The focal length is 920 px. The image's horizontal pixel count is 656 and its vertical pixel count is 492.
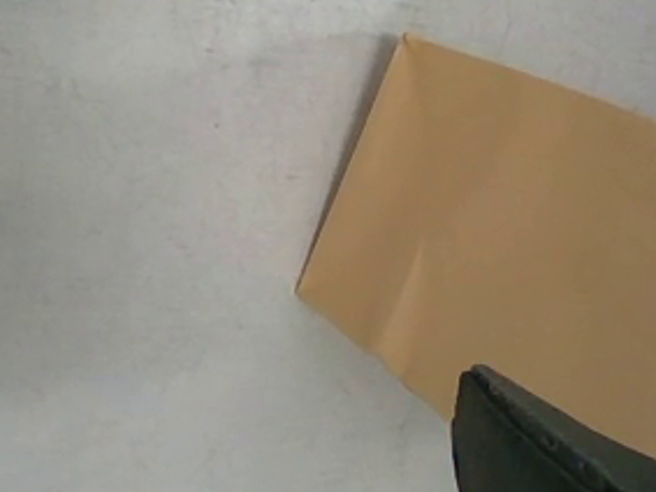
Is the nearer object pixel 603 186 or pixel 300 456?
pixel 603 186

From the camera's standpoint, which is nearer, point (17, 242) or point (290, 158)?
point (17, 242)

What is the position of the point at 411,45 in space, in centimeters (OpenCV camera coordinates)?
(2.9, -7.2, 33.7)

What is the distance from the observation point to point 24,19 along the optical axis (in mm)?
272

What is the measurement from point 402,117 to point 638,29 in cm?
17.5

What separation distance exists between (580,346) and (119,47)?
0.555 feet

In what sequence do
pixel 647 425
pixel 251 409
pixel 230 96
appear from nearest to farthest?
pixel 647 425, pixel 230 96, pixel 251 409

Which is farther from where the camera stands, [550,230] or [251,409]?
[251,409]

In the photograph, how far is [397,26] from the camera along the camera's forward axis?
1.185 feet

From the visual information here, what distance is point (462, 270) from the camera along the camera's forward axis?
0.297 metres

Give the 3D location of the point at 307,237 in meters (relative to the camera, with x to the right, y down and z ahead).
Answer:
(-0.009, -0.003, 0.366)

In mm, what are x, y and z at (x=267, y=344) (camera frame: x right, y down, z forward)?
(-25, 40, 371)

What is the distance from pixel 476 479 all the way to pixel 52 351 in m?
0.212

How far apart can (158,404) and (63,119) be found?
0.120m

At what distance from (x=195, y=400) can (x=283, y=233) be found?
75mm

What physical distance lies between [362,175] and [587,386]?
0.128 metres

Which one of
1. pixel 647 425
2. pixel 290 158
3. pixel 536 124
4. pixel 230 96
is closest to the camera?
pixel 647 425

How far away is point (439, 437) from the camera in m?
0.456

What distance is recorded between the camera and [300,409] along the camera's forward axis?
15.49 inches

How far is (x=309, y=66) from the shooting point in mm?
342

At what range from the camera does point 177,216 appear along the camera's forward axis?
327mm

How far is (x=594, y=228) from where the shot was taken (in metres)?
0.261

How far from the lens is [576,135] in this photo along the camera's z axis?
0.888ft
